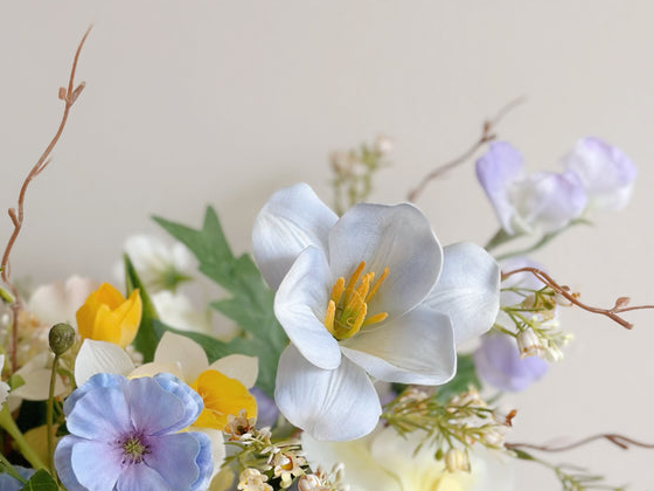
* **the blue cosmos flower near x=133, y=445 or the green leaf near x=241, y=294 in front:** the blue cosmos flower
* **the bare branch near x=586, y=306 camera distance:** 23 inches
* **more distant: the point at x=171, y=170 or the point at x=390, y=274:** the point at x=171, y=170
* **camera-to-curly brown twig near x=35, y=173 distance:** 22 inches
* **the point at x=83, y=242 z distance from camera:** 33 inches
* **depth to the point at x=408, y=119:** 32 inches
